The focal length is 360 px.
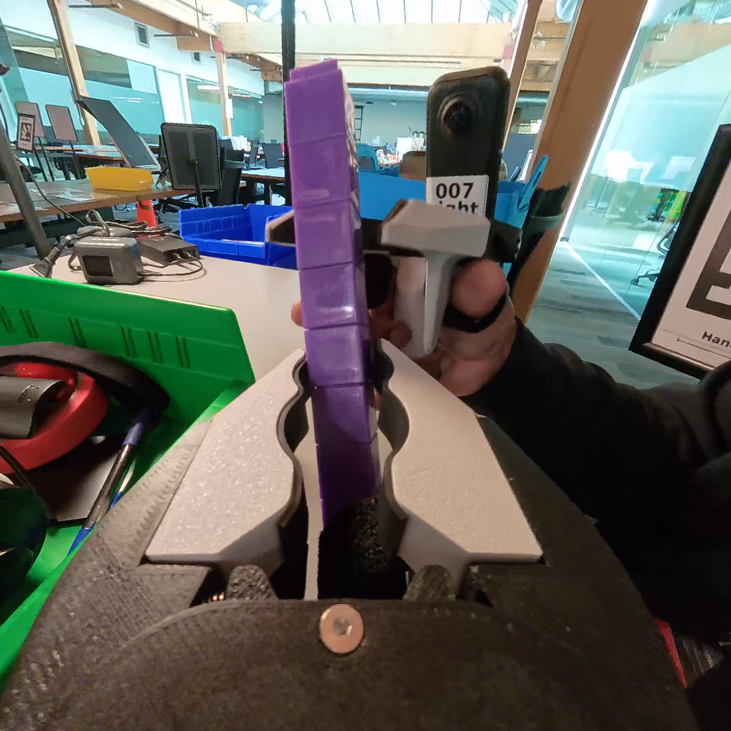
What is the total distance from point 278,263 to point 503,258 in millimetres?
672

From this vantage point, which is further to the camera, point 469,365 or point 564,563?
point 469,365

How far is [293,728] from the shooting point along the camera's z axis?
0.128ft

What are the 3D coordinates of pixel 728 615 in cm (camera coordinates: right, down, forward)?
(18.8, 13.1, 19.6)

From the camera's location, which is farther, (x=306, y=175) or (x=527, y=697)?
(x=306, y=175)

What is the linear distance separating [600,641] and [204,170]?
233.4cm

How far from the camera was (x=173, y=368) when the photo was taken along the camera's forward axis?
0.877 ft

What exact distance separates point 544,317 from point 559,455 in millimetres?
2988

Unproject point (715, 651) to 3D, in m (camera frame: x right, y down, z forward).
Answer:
(0.177, 0.146, 0.190)

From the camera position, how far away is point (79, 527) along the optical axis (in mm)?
199

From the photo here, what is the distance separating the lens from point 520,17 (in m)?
4.642

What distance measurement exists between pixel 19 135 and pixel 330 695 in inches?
189.81

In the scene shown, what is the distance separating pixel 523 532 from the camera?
0.067 metres

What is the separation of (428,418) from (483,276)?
10.6 cm

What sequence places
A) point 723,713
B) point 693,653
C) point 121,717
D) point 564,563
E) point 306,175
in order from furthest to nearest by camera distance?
point 693,653, point 723,713, point 306,175, point 564,563, point 121,717

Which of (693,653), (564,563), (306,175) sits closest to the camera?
(564,563)

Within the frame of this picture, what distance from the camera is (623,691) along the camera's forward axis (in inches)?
1.87

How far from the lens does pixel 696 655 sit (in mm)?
191

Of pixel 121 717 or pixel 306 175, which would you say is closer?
pixel 121 717

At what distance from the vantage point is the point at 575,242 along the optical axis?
4.897m

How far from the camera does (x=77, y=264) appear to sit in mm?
592

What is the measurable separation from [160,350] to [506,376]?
10.09 inches

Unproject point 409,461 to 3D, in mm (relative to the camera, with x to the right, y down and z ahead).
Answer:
(9, 22, 80)
